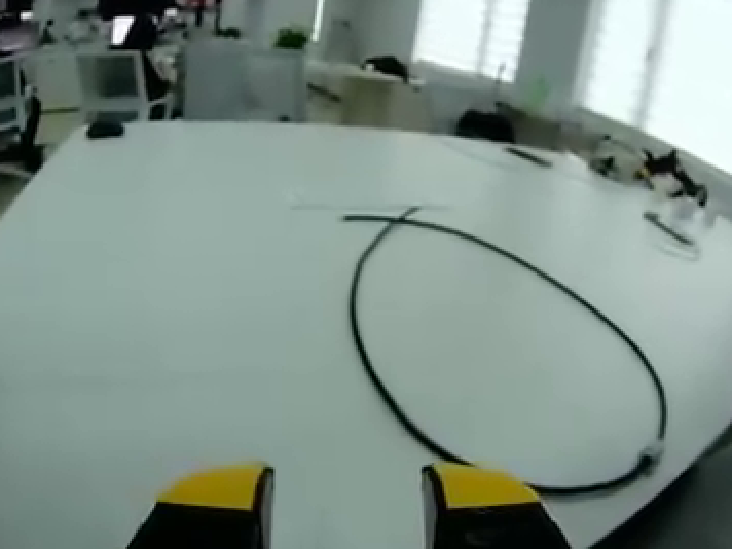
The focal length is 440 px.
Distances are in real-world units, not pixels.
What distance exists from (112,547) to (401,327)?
1.056ft

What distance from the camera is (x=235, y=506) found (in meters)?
0.080

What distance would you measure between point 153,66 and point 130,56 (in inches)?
10.72

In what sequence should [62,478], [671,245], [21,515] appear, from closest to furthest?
1. [21,515]
2. [62,478]
3. [671,245]

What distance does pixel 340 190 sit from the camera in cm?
74.0

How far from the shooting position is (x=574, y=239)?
74.4cm

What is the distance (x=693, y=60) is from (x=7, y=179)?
187.52 inches

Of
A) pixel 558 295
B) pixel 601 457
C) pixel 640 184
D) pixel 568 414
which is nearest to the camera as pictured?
pixel 601 457

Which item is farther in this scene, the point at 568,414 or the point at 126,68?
the point at 126,68

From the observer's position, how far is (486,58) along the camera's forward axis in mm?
3318

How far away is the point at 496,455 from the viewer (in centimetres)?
30.3

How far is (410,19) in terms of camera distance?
4163 mm

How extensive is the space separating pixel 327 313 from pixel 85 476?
10.67 inches

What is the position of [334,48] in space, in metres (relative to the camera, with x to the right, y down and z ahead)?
(-0.425, -3.206, 5.577)

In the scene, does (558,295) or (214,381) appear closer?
(214,381)

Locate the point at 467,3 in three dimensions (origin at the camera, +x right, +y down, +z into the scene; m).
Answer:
(0.963, -2.484, 3.368)

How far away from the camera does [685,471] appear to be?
11.51 inches

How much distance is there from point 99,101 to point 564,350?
105.29 inches

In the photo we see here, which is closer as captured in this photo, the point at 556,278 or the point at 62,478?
the point at 62,478

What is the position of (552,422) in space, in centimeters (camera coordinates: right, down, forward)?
(16.3, 12.9, 34.0)

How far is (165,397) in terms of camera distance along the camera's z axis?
0.970ft

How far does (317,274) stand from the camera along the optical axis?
48.8cm

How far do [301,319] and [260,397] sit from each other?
0.110 metres
